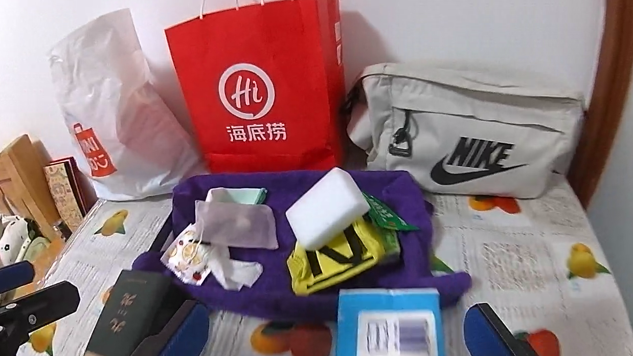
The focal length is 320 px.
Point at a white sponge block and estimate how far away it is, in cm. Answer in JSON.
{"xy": [334, 201], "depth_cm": 31.5}
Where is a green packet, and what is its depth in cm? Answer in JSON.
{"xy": [380, 212], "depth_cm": 35.5}
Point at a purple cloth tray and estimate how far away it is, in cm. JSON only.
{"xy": [272, 300], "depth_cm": 29.9}
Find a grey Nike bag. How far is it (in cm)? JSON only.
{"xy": [465, 131], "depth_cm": 38.0}
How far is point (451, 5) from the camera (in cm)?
38.8
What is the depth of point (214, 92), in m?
0.406
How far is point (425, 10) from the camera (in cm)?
40.2
